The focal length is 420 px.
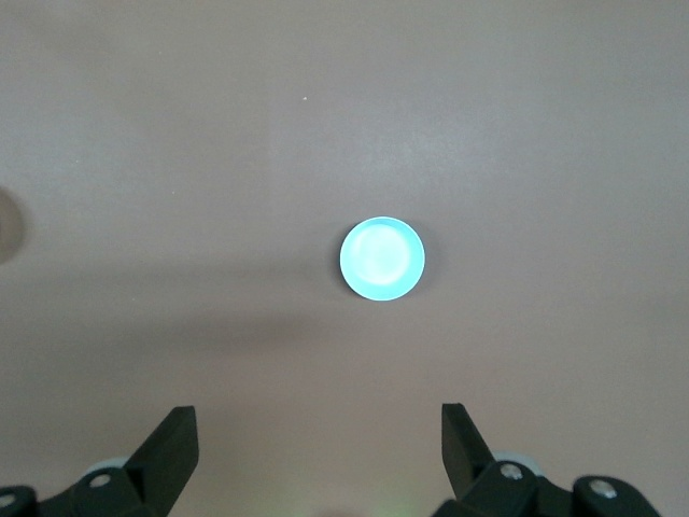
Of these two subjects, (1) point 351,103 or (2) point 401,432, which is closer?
(1) point 351,103

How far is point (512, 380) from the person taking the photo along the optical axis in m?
0.66

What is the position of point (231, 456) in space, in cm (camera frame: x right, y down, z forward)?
(-18.7, 31.8, 67.3)

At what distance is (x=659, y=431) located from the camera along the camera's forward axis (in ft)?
2.22

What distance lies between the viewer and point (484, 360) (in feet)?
2.15

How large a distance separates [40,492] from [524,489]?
2.810ft

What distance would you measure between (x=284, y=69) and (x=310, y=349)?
16.35 inches

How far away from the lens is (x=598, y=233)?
2.062ft

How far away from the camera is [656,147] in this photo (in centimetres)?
61.0

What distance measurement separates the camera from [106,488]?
3.96 inches

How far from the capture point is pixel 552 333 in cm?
65.1

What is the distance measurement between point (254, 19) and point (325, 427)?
2.028 ft

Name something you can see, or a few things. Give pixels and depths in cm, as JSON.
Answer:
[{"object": "blue bowl", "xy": [383, 259], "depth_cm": 62.3}]

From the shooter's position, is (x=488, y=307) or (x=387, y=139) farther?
(x=488, y=307)

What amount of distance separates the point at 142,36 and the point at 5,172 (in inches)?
11.12

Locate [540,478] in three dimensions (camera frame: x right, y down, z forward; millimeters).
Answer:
(49, 55, 104)

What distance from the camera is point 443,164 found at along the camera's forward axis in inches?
24.06
